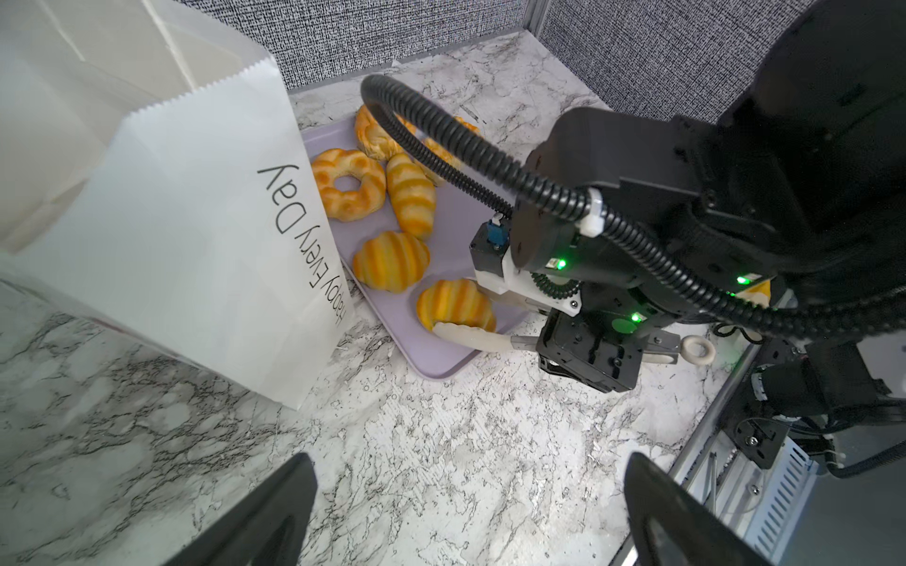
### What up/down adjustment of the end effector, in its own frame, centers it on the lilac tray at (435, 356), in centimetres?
Down: 14.0 cm

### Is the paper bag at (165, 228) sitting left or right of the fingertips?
Left

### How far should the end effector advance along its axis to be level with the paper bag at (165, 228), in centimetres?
~5.3 cm

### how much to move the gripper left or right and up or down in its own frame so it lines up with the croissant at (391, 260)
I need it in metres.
Left: 0.079 m / down: 0.044 m

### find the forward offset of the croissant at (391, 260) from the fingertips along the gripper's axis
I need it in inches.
~10.6 in

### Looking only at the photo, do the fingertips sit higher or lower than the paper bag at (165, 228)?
Lower

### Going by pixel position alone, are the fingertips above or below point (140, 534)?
Above

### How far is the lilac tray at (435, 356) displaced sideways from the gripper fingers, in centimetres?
Left: 3.2 cm

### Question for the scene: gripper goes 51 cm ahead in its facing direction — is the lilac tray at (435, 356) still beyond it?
No

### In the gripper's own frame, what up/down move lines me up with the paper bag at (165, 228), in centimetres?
Up: 5.4 cm

